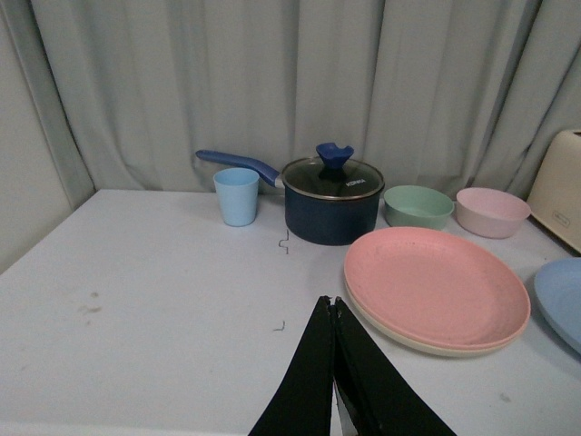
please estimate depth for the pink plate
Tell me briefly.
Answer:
The range from the camera to the pink plate is 491 millimeters.
